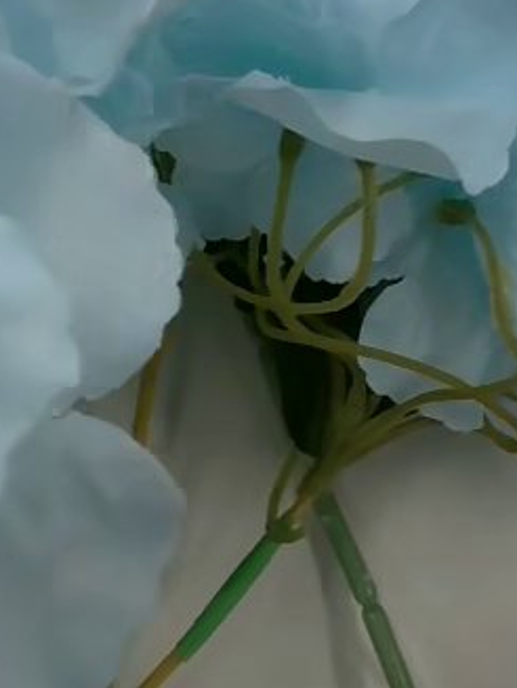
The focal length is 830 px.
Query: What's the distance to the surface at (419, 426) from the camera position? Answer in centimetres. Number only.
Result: 19
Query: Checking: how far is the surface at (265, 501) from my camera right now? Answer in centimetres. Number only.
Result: 19
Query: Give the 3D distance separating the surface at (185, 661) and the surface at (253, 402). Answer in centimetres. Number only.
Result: 6
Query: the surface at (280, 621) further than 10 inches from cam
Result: no
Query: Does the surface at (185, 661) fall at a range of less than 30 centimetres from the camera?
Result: yes
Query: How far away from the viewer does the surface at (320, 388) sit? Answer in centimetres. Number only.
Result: 19
